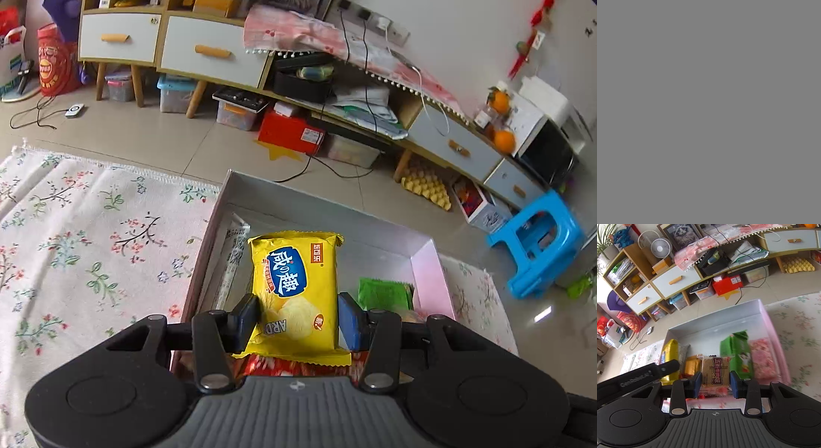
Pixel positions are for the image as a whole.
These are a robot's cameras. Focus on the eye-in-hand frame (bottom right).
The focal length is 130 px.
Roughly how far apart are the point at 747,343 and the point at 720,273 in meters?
0.792

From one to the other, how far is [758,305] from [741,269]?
0.703 meters

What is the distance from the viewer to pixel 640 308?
1.096 metres

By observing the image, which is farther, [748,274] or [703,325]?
[748,274]

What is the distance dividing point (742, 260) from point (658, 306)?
84.4cm

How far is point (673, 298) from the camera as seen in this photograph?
3.556 ft

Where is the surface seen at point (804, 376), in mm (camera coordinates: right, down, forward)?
(157, 64, 161)

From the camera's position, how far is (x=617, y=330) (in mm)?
1432

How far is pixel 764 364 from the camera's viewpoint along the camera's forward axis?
187 mm

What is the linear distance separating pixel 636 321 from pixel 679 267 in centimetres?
84.3

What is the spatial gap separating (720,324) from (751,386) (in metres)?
0.244

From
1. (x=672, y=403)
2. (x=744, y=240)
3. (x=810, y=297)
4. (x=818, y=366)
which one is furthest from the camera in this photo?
(x=744, y=240)

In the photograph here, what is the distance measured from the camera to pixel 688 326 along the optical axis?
325mm

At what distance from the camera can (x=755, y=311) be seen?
282 millimetres

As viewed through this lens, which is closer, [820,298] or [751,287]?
[820,298]

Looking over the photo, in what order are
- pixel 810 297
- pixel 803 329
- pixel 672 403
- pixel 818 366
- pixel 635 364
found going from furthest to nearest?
pixel 635 364
pixel 810 297
pixel 803 329
pixel 818 366
pixel 672 403

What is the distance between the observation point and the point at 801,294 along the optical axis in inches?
25.07

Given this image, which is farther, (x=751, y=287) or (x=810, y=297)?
(x=751, y=287)

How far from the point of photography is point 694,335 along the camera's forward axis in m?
0.337

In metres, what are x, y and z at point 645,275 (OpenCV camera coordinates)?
(-0.510, -0.489, 0.857)

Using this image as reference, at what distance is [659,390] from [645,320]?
146.9 cm

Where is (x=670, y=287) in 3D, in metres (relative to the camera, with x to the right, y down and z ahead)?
(-0.313, -0.388, 0.954)

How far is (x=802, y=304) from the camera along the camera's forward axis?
0.242 metres
